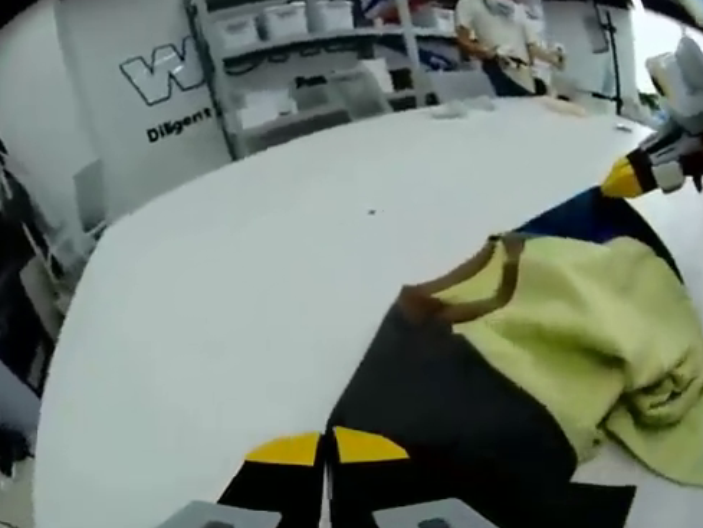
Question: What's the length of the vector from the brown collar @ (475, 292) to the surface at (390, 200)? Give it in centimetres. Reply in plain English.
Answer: The surface at (390, 200) lies at a distance from the brown collar @ (475, 292) of about 21.1 cm.

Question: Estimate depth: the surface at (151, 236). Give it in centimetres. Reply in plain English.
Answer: The surface at (151, 236) has a depth from the camera of 48.4 cm.

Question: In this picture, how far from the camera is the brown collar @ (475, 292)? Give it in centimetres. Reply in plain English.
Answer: The z-distance from the camera to the brown collar @ (475, 292) is 21.8 cm.

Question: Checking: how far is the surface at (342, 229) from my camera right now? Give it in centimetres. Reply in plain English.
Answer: From where the picture was taken, the surface at (342, 229) is about 35.4 cm away.

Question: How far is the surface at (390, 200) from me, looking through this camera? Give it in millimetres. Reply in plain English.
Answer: From the lens, the surface at (390, 200) is about 398 mm away.

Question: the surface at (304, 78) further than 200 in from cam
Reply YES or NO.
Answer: NO

